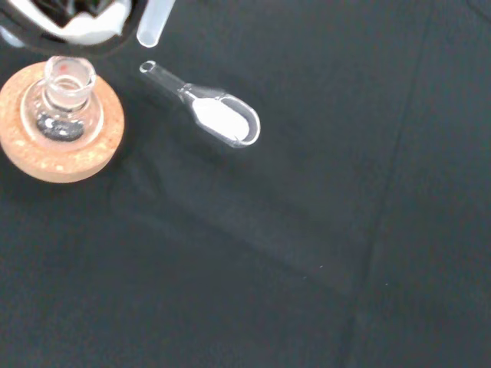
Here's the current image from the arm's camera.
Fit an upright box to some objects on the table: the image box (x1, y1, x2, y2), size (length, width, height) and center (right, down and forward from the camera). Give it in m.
1. translucent plastic tube: [140, 61, 261, 148], [0.106, 0.034, 0.018], [-0.035, -0.067, 0.380] m

